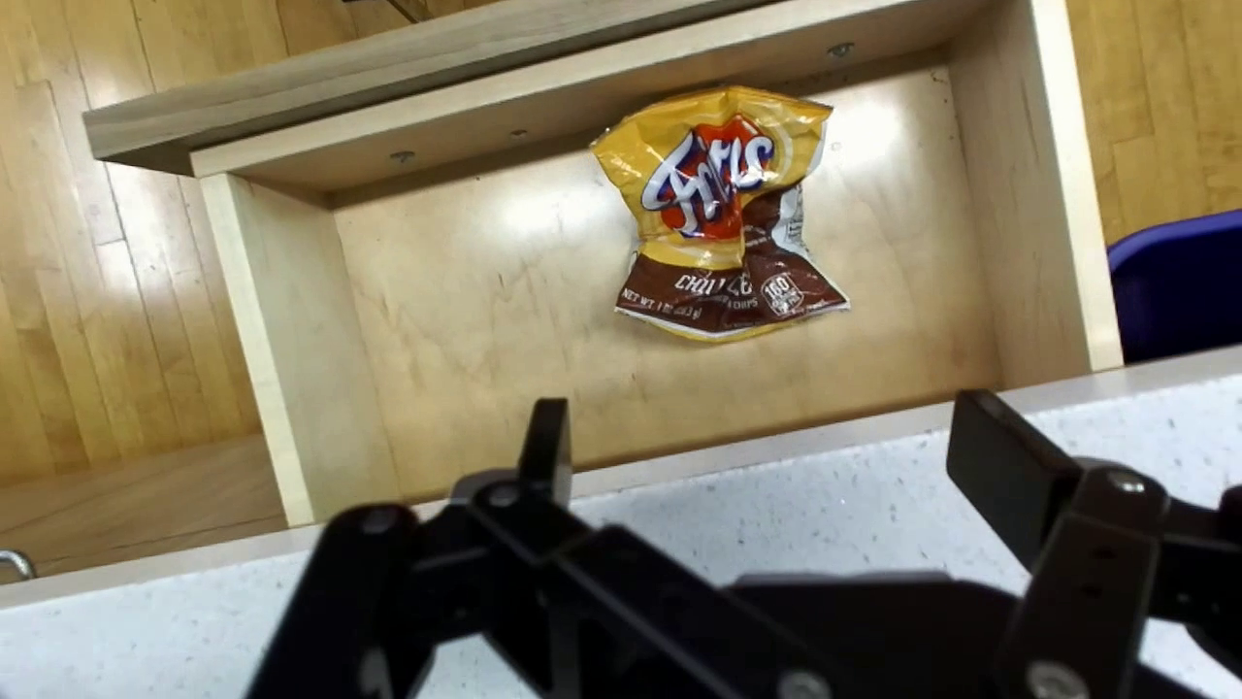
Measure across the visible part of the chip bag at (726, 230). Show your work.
Physical size ≈ 12.1 cm
Endpoints: (706, 92), (742, 338)
Size in the image = √((742 - 706)² + (338 - 92)²) = 249 px
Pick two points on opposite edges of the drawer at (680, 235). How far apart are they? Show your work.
Physical size ≈ 36.8 cm
Endpoints: (238, 320), (1089, 157)
Size in the image = √((1089 - 238)² + (320 - 157)²) = 866 px
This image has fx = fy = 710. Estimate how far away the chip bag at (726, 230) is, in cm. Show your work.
Distance from the camera = focal length · physical size / size in the image = 710 · 12.1 / 249 = 34.5 cm
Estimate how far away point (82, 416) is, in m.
1.26
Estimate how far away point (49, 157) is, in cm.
122.1
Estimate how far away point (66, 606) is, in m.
0.26
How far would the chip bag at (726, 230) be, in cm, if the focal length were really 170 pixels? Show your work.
Distance from the camera = focal length · physical size / size in the image = 170 · 12.1 / 249 = 8.3 cm
